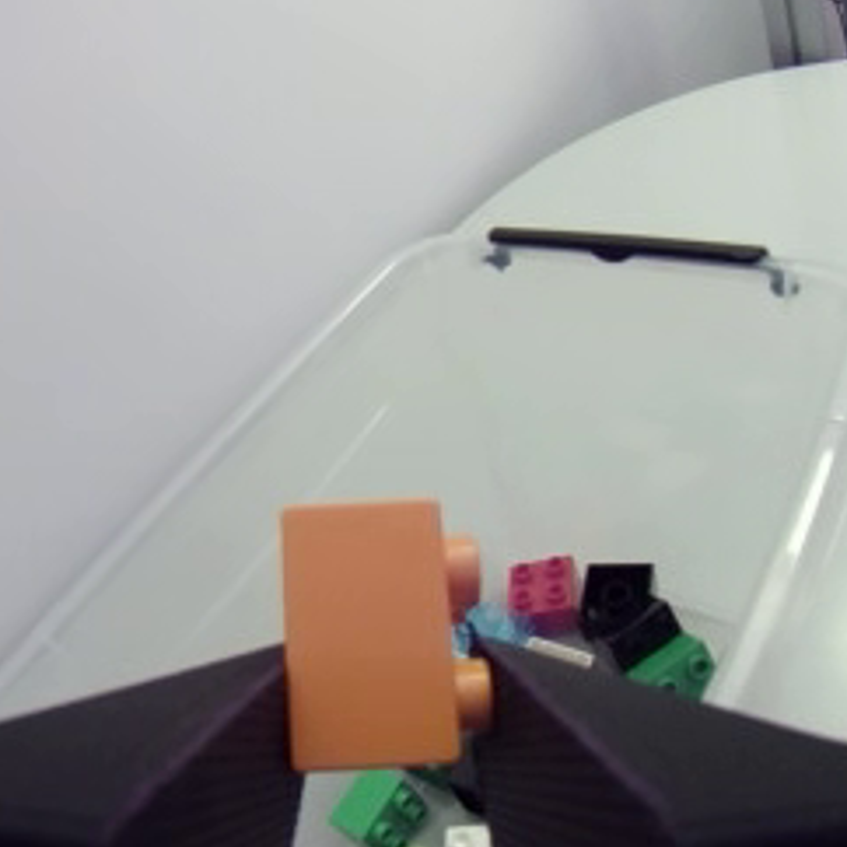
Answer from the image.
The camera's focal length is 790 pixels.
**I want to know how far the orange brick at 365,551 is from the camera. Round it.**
9cm.

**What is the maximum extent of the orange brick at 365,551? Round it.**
3cm.

